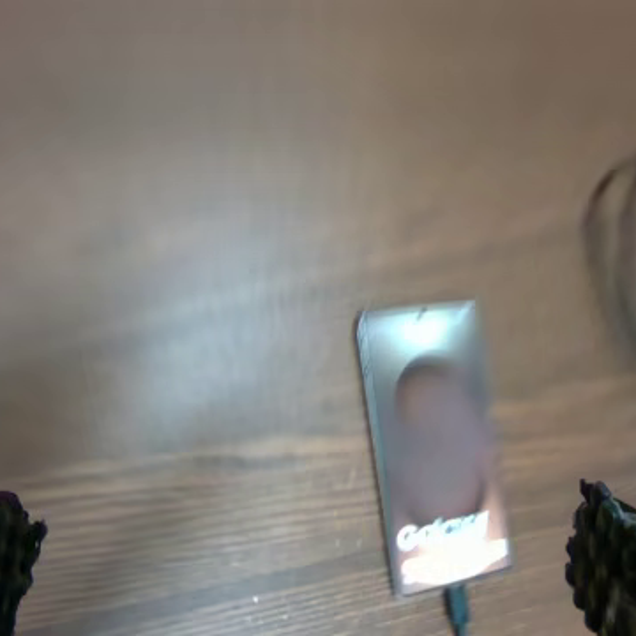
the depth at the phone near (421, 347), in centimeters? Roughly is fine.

About 35 centimeters from the camera.

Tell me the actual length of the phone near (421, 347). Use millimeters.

around 162 millimeters

